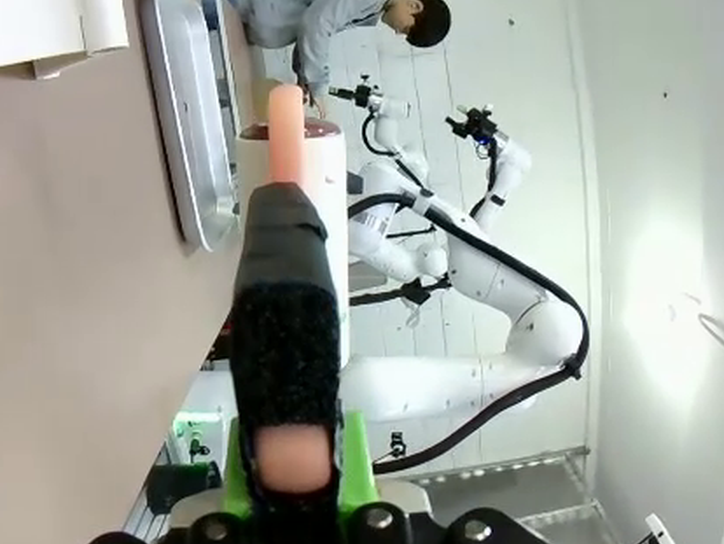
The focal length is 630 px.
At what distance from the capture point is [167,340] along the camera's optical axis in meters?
0.668

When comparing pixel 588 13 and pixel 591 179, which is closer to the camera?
pixel 588 13

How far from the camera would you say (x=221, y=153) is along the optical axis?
3.417 ft

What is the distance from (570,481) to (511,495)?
0.469 m

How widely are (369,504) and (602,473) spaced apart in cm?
452.6

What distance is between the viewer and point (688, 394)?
292.1cm

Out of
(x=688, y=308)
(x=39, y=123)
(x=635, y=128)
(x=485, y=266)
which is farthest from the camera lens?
(x=635, y=128)

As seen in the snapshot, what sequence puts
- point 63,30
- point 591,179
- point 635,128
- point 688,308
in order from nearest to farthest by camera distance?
point 63,30 < point 688,308 < point 635,128 < point 591,179

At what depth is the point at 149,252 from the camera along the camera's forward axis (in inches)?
25.28

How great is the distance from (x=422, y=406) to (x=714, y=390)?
2321 millimetres

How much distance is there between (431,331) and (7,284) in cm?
400.2

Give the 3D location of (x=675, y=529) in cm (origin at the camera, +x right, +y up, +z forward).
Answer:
(175.9, -138.0, 299.7)

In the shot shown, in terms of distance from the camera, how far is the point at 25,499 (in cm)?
32.8

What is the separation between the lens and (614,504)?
3817mm

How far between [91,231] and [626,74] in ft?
11.296

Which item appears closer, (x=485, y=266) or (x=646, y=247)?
(x=485, y=266)

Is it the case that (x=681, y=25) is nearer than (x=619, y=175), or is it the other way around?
(x=681, y=25)

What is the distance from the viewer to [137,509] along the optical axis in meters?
0.517

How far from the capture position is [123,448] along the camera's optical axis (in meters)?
0.498

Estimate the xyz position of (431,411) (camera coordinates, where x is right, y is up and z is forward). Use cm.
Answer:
(11.7, -23.0, 102.3)

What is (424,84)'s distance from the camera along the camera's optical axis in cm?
400.2

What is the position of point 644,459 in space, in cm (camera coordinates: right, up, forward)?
(171.6, -109.7, 343.6)

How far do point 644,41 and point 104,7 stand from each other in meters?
3.311
